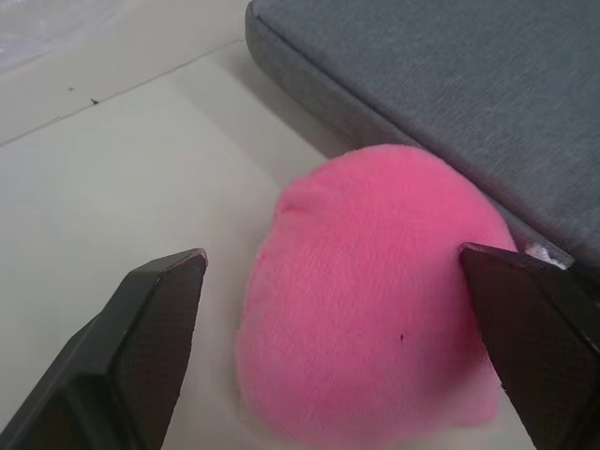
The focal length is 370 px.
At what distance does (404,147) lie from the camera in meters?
0.116

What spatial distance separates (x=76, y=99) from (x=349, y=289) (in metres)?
0.216

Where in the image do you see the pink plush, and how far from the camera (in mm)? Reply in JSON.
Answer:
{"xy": [374, 299], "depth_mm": 90}

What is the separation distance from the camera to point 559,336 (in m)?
0.063

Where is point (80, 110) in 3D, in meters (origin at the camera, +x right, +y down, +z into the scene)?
(-0.131, -0.067, 0.217)

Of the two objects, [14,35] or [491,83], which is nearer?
[491,83]

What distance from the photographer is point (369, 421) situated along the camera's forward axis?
0.284 feet

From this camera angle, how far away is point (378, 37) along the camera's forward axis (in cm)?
16.0

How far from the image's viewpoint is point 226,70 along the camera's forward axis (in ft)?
0.756

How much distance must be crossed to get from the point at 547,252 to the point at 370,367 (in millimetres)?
78

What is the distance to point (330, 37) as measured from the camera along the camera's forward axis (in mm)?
163

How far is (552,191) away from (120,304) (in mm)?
136

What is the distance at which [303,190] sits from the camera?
108 millimetres

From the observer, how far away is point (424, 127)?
13.8 cm

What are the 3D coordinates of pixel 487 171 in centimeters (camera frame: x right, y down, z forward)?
(6.6, -1.8, 13.0)

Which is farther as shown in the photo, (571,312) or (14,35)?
(14,35)

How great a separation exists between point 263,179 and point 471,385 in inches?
4.97

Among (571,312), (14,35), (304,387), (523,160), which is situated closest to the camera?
(571,312)
